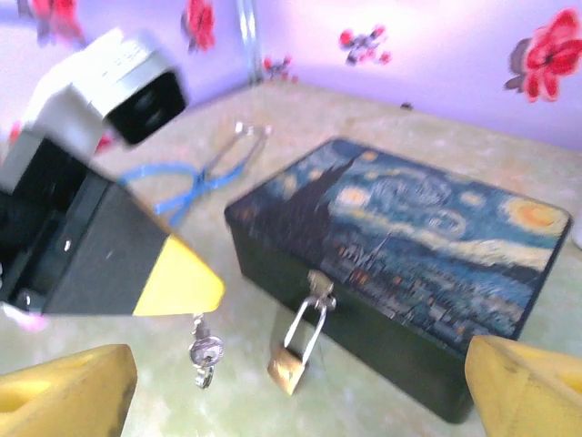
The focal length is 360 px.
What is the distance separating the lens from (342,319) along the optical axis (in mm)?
273

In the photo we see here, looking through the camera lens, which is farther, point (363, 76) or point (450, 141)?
point (363, 76)

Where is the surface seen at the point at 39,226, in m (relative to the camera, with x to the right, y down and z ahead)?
(-0.105, 0.003, 0.145)

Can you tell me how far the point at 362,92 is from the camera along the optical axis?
28.71 inches

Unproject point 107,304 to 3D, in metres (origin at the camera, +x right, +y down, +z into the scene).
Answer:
(-0.075, 0.034, 0.141)

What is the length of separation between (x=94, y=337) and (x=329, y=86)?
0.659 metres

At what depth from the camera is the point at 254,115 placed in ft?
2.293

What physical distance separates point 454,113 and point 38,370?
0.679 metres

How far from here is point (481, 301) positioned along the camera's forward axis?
0.746 ft

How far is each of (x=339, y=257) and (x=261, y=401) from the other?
0.128 metres

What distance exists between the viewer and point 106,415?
8.2 cm

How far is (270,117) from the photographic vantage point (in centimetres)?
68.1

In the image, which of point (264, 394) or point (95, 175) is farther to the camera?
point (264, 394)

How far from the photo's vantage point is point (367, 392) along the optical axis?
0.898 feet

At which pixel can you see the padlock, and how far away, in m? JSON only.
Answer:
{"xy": [289, 364], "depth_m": 0.273}

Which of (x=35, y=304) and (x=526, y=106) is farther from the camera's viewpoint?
(x=526, y=106)

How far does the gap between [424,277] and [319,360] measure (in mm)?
116

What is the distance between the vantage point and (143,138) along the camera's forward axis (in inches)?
7.31

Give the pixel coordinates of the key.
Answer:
(205, 350)
